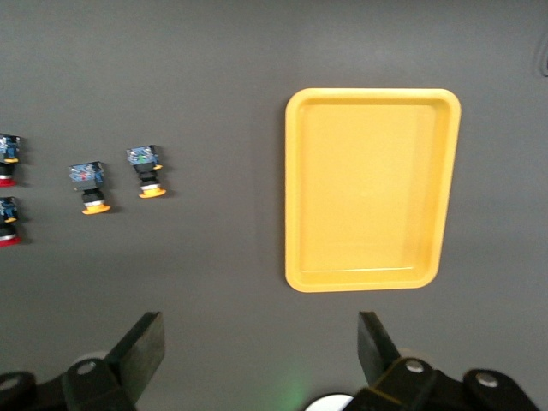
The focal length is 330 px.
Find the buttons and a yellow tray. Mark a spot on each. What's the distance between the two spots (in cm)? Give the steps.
Buttons: at (90, 184), depth ≈ 50.3 cm
Yellow tray: at (368, 189), depth ≈ 55.1 cm
Difference across the image ≈ 43.8 cm
Depth difference = 55.1 - 50.3 = 4.8 cm
Straight-line distance = √(difference across the image² + depth difference²) = √(43.8² + 4.8²) = 44.1 cm
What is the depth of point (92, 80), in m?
0.488
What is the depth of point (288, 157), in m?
0.499
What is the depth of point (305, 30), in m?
0.481
